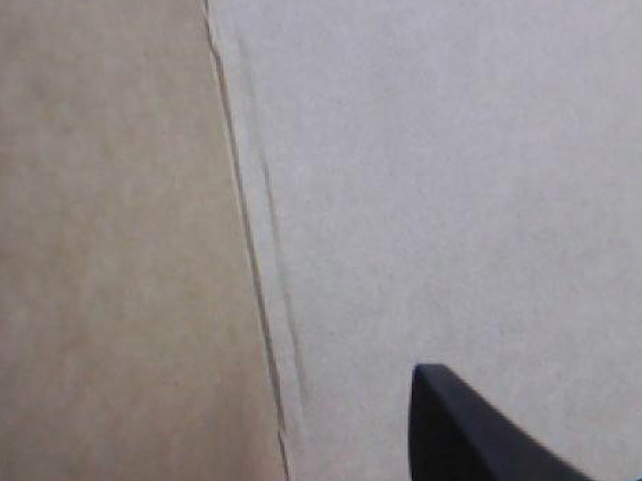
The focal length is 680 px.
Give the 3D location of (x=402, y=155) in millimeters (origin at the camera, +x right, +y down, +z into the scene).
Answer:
(24, -25, 208)

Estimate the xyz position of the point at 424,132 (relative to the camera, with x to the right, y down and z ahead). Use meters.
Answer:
(0.031, -0.033, 0.210)

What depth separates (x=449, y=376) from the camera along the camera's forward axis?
114 mm

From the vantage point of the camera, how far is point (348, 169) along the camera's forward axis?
0.662 ft

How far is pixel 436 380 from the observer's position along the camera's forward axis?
0.11 metres

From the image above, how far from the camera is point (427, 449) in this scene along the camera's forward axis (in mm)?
109

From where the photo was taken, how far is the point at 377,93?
203 mm

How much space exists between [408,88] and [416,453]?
0.12 metres

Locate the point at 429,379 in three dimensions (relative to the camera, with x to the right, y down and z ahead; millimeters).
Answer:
(17, 22, 111)

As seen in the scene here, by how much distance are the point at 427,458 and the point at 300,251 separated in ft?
0.32

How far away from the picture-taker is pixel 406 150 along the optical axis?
0.21 m

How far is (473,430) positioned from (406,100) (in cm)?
13.1

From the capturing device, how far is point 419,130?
209mm

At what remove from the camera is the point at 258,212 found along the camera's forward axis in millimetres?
190

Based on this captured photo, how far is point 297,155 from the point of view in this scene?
0.20 metres
